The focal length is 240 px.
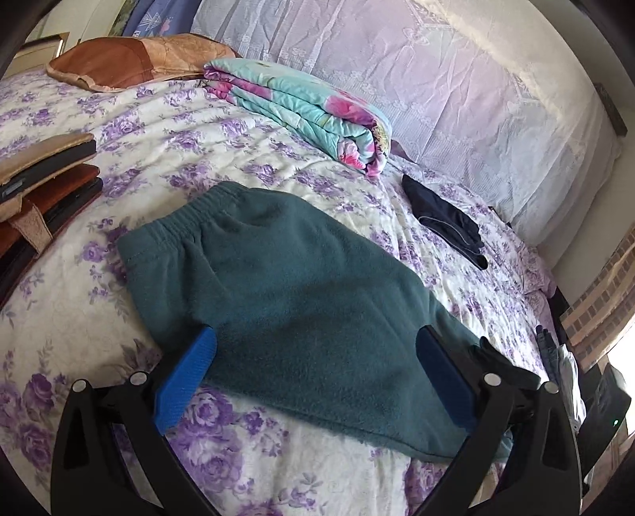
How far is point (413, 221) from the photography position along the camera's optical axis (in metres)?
0.452

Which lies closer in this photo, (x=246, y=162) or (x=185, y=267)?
(x=185, y=267)

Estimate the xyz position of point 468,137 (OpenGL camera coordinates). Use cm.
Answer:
(53.8, 43.1, -65.6)

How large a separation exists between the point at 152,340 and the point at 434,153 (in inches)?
36.05

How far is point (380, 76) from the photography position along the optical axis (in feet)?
2.025

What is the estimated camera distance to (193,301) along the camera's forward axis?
0.100 metres

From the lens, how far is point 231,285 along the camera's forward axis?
116 millimetres

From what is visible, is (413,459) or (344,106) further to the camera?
(344,106)

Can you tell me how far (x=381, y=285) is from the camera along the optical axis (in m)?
0.180

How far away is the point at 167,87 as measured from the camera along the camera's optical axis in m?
0.289

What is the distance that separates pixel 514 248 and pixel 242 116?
1.014 metres

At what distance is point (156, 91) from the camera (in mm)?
260

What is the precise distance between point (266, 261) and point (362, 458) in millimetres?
117

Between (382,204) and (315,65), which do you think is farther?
(315,65)

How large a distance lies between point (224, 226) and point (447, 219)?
20.63 inches

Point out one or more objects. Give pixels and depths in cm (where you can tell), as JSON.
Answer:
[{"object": "green pants", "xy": [301, 301], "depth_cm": 13.6}, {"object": "bed", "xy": [337, 476]}, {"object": "waistband", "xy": [174, 222], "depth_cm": 11.4}]

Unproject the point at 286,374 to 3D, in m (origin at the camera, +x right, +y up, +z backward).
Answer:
(-0.013, -0.051, -0.101)

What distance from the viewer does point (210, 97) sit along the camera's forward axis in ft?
1.192
